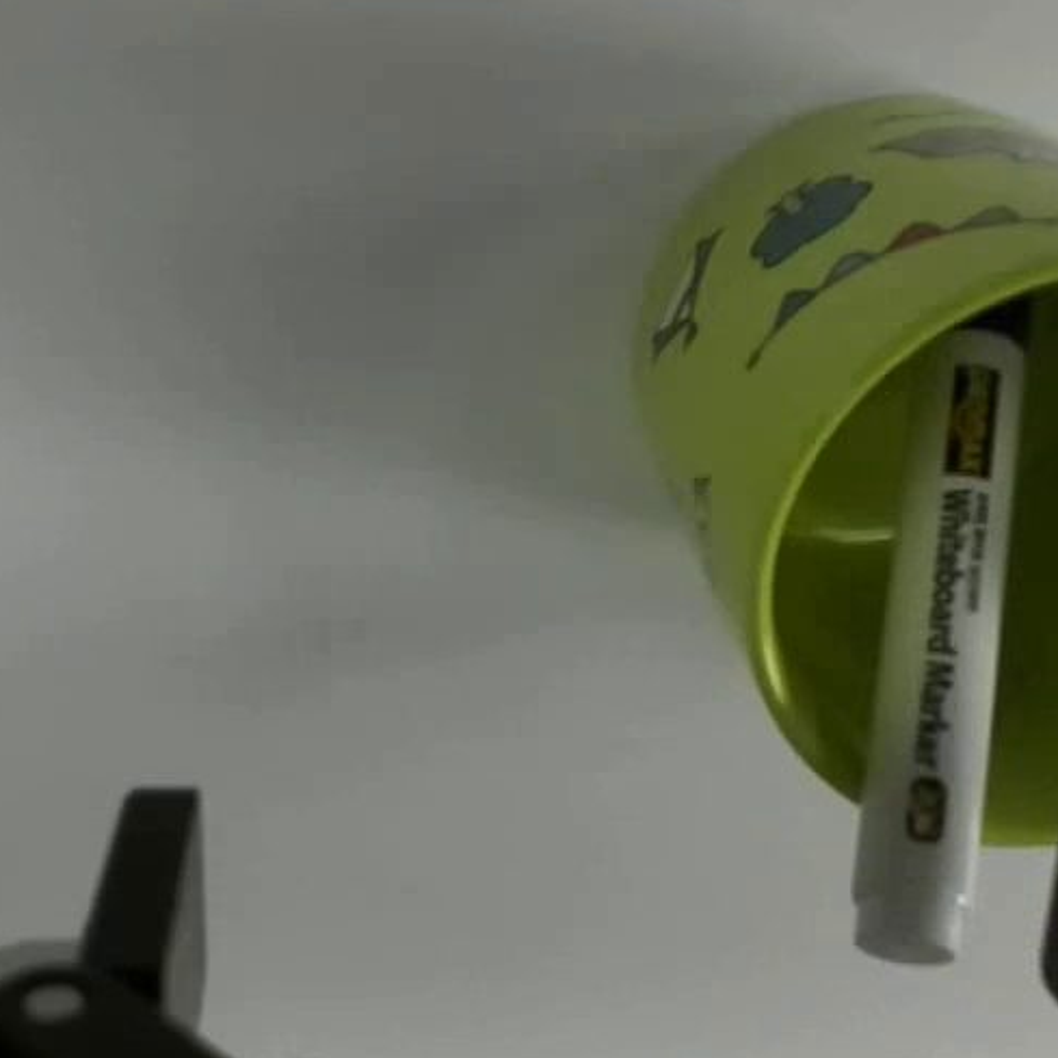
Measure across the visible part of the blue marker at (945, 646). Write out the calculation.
Real size ≈ 1.4 cm
Edge pixels: (884, 641), (998, 652)
Size in the image = √((998 − 884)² + (652 − 641)²) = 115 px
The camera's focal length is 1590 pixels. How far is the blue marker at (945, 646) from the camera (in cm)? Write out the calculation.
Distance = focal length × real size / size in the image = 1590 × 1.4 / 115 = 19.4 cm
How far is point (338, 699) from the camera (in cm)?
31.7
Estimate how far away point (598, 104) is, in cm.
26.1
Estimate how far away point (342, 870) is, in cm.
33.8
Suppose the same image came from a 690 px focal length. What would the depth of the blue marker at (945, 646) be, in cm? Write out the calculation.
Distance = focal length × real size / size in the image = 690 × 1.4 / 115 = 8.4 cm
